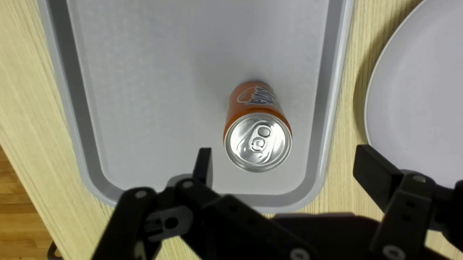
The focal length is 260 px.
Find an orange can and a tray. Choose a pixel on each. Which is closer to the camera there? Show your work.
Orange can: pixel (258, 134), depth ≈ 20.8 cm
Tray: pixel (153, 58), depth ≈ 29.0 cm
Comparison: 20.8 < 29.0
Closer to the camera: orange can
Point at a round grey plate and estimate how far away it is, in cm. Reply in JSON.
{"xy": [413, 105], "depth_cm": 30.2}
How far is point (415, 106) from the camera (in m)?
0.30
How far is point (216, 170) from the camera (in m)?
0.34
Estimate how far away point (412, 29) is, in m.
0.27
